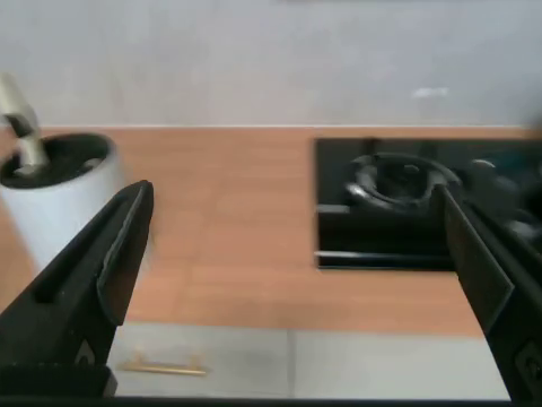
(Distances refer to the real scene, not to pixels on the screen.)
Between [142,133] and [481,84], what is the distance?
0.780 metres

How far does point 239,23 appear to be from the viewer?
2.558 feet

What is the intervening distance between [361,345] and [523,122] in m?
0.729

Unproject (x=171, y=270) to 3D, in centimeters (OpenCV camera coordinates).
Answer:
(-14.1, 9.5, 51.7)

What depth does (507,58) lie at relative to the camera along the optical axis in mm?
797

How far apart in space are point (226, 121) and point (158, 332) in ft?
1.864

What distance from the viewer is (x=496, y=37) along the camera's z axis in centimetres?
77.1

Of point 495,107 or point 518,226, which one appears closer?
point 518,226

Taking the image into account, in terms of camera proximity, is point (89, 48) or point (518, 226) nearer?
point (518, 226)

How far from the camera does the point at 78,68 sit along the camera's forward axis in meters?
0.869

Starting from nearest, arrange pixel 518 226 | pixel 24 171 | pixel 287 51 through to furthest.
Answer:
pixel 24 171, pixel 518 226, pixel 287 51

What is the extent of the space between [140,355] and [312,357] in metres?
0.263

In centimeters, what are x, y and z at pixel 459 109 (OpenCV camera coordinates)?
(44.6, -22.4, 87.7)

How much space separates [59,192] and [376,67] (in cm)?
69.0

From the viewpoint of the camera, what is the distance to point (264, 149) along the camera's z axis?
30.15 inches

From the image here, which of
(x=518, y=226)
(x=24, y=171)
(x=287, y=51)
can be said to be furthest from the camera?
(x=287, y=51)

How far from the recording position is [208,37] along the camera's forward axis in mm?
803

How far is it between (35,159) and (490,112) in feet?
3.058

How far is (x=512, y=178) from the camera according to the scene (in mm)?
678

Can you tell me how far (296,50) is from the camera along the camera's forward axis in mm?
809

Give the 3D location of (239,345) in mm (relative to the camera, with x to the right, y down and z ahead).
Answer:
(-44, 201, 523)

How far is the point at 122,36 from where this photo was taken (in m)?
0.814
